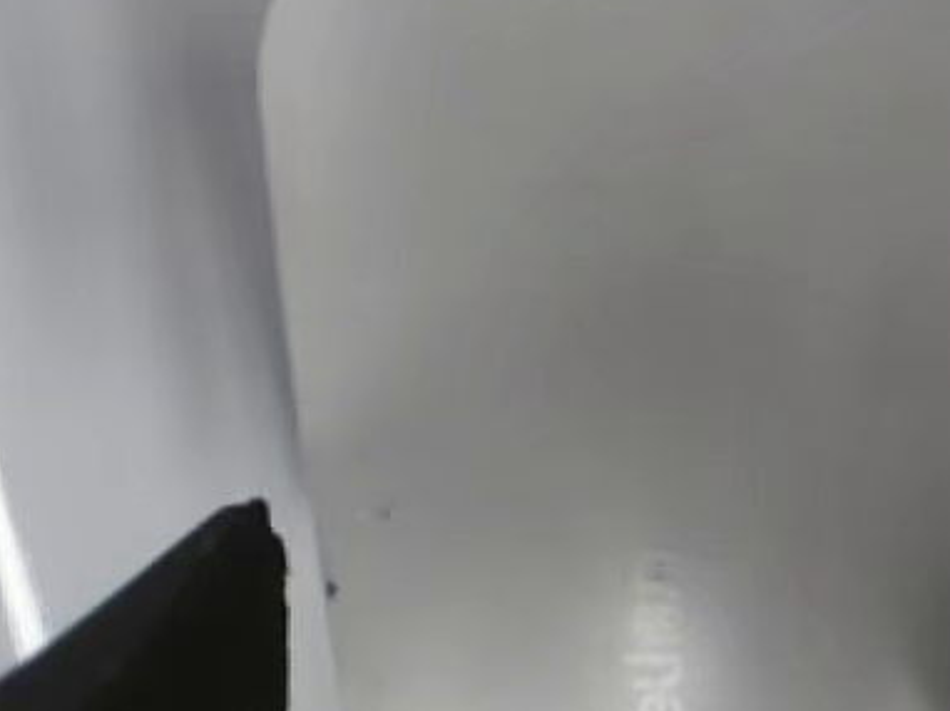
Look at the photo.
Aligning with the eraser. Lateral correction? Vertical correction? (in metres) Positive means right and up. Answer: 0.002, 0.026
